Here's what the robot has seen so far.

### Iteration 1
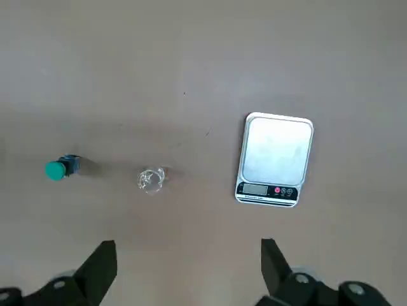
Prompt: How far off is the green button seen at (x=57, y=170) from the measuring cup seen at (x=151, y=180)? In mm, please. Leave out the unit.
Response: 191

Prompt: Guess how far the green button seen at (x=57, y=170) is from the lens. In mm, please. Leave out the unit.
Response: 481

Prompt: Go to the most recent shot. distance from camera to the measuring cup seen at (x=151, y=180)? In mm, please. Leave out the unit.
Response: 565


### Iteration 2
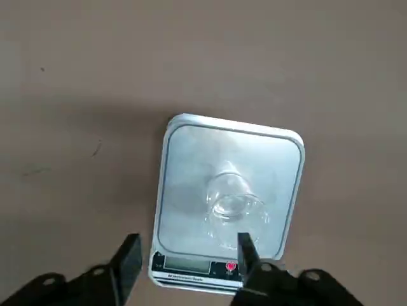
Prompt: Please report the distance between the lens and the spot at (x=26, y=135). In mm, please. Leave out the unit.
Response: 267

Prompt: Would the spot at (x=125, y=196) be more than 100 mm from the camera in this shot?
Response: Yes

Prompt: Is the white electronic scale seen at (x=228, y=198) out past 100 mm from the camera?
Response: Yes

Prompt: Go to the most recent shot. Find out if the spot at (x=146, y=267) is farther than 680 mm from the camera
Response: No

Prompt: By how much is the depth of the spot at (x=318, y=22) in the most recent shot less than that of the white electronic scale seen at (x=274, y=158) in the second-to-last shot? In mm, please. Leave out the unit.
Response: 275

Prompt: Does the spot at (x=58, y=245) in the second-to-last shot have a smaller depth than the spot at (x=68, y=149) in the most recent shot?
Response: No

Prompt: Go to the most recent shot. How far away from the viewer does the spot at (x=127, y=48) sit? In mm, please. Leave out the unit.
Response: 253

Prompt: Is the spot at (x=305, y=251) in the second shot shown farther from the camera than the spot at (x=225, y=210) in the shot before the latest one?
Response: No

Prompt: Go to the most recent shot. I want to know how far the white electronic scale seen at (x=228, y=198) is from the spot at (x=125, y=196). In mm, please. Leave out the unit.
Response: 120

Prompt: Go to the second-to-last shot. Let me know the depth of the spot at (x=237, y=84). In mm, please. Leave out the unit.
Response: 530

